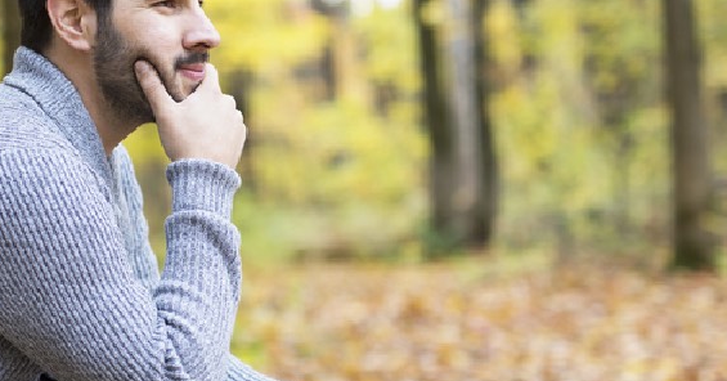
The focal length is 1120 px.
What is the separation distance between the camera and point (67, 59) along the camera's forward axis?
215cm

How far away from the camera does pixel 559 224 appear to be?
14472mm

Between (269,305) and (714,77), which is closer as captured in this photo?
(269,305)

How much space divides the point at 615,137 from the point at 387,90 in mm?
19040

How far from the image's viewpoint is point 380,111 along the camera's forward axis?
34618mm

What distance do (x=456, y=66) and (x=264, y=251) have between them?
718 cm

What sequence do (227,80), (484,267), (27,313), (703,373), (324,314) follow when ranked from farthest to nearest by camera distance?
(227,80) > (484,267) > (324,314) > (703,373) > (27,313)

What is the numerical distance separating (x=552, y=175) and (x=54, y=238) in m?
13.3

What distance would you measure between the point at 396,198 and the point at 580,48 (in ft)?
32.2

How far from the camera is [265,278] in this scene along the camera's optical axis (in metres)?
13.8

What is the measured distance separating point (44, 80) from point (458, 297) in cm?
861

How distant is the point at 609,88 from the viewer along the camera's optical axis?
53.0 feet

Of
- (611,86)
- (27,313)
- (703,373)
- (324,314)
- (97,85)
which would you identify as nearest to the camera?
(27,313)

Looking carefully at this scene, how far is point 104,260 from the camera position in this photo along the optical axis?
70.9 inches

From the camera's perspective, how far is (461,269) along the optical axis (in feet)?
43.2

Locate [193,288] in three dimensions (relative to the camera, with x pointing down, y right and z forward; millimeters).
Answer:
(167, -289, 1879)

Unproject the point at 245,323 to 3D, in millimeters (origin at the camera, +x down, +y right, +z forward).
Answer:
(1057, -940, 8779)

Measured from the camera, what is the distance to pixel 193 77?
2.20 meters

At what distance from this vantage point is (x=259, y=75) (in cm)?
2496

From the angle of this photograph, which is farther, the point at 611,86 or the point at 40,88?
the point at 611,86

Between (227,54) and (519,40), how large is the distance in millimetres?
5091

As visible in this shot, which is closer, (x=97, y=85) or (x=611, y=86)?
(x=97, y=85)

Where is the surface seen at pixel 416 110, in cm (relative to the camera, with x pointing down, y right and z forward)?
(-173, 112, 2451)
